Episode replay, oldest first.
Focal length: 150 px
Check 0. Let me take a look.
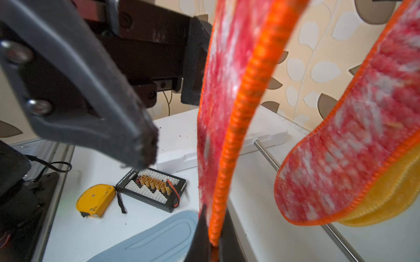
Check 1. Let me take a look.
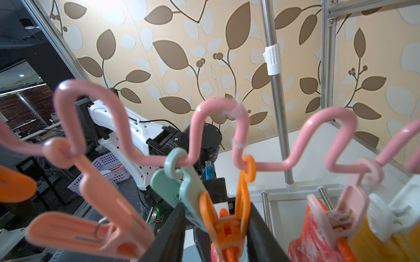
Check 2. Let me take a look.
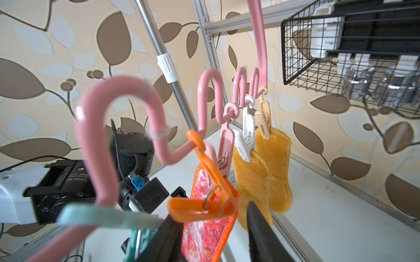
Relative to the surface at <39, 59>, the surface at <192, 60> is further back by 22 cm.
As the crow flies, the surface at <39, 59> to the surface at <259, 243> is 66 cm.
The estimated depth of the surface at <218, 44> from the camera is 61 cm.
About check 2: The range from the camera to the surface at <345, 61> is 16 cm.
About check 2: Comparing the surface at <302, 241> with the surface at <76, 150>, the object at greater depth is the surface at <76, 150>.
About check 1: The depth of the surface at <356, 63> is 51 cm.
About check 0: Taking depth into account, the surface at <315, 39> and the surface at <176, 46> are 52 cm apart.
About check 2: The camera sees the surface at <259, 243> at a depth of 7 cm.
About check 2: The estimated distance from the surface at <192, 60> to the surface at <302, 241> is 67 cm.
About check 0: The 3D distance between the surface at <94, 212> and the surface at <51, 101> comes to 32 cm.
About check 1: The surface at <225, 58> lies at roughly 63 cm from the camera.
